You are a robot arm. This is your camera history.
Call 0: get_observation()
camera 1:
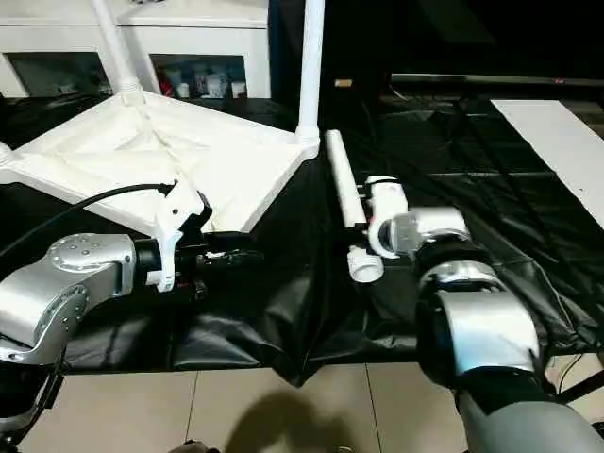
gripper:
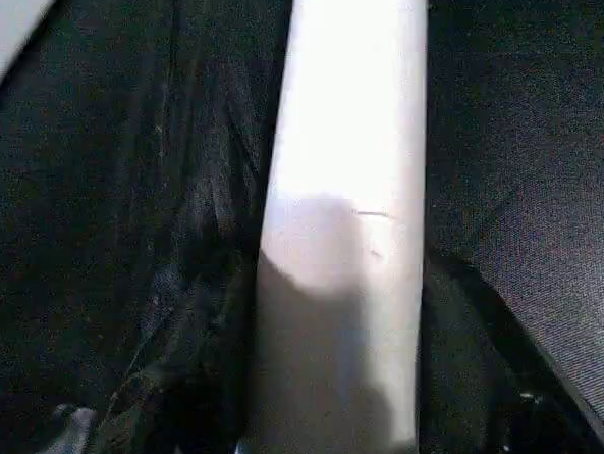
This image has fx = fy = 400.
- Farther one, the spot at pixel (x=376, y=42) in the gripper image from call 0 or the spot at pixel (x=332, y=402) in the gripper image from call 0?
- Seen from the camera, of the spot at pixel (x=376, y=42) in the gripper image from call 0 and the spot at pixel (x=332, y=402) in the gripper image from call 0 the further one is the spot at pixel (x=376, y=42) in the gripper image from call 0.
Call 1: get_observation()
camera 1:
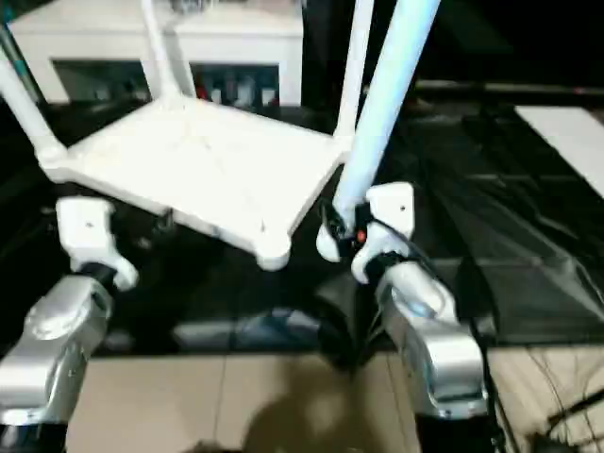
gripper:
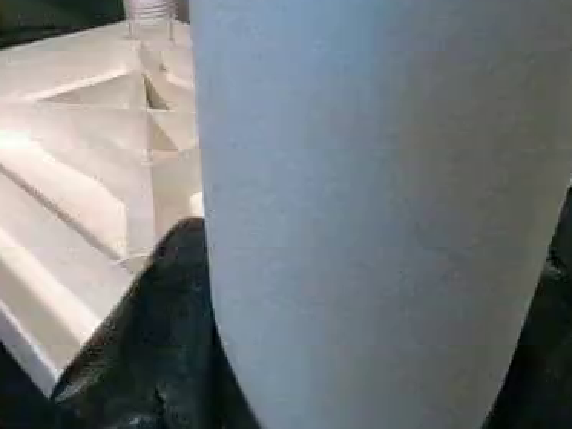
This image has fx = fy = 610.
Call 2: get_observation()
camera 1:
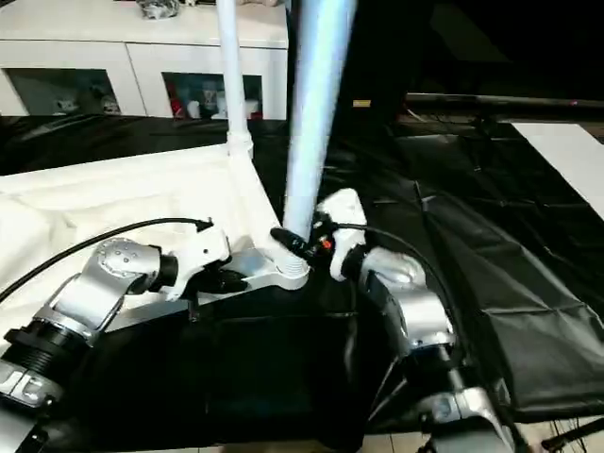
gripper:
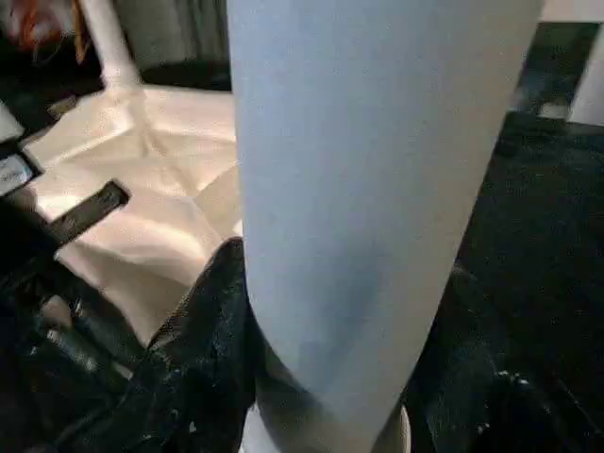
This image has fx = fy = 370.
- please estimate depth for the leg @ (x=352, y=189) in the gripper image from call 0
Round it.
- The image puts the leg @ (x=352, y=189) in the gripper image from call 0 at a depth of 9 cm.
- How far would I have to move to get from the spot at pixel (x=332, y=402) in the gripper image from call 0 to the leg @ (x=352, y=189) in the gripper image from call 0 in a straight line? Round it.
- The spot at pixel (x=332, y=402) in the gripper image from call 0 and the leg @ (x=352, y=189) in the gripper image from call 0 are 5 cm apart.
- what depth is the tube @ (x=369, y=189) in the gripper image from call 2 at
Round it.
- The tube @ (x=369, y=189) in the gripper image from call 2 has a depth from the camera of 5 cm.
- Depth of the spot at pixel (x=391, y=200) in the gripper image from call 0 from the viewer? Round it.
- The spot at pixel (x=391, y=200) in the gripper image from call 0 is at a depth of 9 cm.
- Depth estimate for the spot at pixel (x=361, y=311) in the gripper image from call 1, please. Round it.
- Along the camera's viewing axis, the spot at pixel (x=361, y=311) in the gripper image from call 1 is 6 cm out.
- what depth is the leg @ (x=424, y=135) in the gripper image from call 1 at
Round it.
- As far as I can tell, the leg @ (x=424, y=135) in the gripper image from call 1 is 5 cm from the camera.
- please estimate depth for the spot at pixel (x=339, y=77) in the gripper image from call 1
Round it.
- The camera sees the spot at pixel (x=339, y=77) in the gripper image from call 1 at a depth of 5 cm.
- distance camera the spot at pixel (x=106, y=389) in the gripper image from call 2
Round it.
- The range from the camera to the spot at pixel (x=106, y=389) in the gripper image from call 2 is 18 cm.
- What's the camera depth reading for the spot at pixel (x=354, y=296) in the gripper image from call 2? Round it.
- The spot at pixel (x=354, y=296) in the gripper image from call 2 lies at roughly 6 cm from the camera.
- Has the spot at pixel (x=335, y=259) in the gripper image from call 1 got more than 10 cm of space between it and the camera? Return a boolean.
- False
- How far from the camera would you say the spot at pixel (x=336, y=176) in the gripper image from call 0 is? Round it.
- The spot at pixel (x=336, y=176) in the gripper image from call 0 is at a depth of 9 cm.
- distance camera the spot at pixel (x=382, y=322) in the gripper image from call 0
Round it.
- The spot at pixel (x=382, y=322) in the gripper image from call 0 has a depth from the camera of 8 cm.
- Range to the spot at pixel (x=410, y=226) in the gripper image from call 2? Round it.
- In camera coordinates, the spot at pixel (x=410, y=226) in the gripper image from call 2 has a depth of 5 cm.
